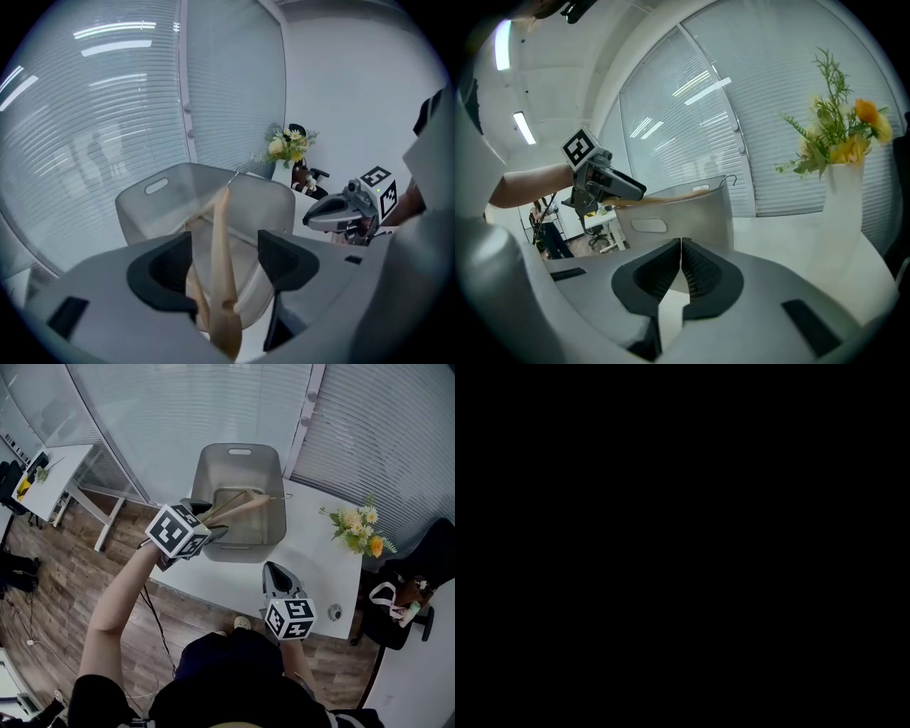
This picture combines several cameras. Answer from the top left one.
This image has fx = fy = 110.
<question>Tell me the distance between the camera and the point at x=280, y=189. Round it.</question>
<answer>21 centimeters.</answer>
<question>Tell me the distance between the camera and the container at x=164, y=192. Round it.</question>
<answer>33 centimeters.</answer>
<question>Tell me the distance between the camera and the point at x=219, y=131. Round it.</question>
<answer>56 centimeters.</answer>
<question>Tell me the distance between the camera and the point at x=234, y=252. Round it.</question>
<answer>31 centimeters.</answer>
